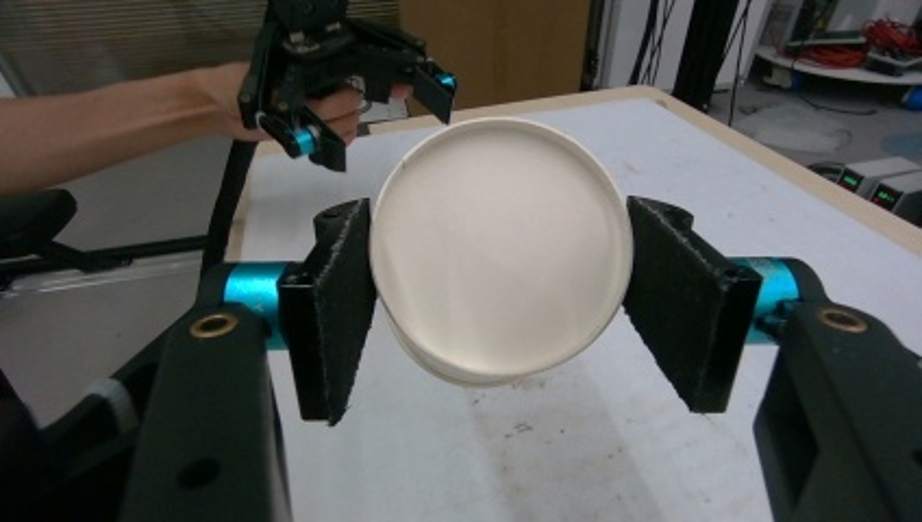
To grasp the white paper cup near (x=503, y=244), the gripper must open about 5.5 cm.
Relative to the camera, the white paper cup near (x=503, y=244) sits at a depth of 10.1 cm.
